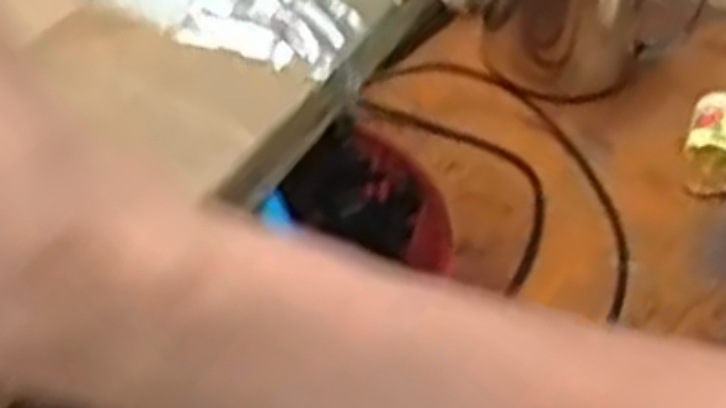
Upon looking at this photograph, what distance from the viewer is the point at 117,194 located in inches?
8.33

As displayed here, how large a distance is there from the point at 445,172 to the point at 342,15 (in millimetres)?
186

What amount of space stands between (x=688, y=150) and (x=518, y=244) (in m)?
0.09

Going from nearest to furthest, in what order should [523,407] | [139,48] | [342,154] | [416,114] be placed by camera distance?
[523,407] → [139,48] → [342,154] → [416,114]

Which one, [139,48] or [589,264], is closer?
[139,48]

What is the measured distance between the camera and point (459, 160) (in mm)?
532

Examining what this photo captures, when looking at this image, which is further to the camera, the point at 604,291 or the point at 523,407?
the point at 604,291

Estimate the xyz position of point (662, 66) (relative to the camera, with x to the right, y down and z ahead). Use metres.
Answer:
(0.136, -0.062, 0.595)

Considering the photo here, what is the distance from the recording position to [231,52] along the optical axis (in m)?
0.34

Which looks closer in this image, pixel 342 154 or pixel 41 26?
pixel 41 26

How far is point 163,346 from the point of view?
22.4 cm

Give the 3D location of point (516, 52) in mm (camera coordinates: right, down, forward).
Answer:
(67, -67, 578)

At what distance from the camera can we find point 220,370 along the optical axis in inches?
9.04

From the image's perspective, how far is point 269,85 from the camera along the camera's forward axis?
330 millimetres

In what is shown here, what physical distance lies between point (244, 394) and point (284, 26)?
13.4 cm

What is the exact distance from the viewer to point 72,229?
20.9cm

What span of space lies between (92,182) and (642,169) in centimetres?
36.8

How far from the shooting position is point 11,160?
7.93 inches

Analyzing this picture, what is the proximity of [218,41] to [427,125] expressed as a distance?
0.22 meters

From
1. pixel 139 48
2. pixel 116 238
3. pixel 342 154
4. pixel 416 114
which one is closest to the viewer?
pixel 116 238

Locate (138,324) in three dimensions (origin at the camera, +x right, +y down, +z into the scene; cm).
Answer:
(-3.6, 1.9, 22.0)

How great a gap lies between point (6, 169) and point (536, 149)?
36.2 cm

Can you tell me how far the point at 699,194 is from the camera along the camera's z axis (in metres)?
0.53
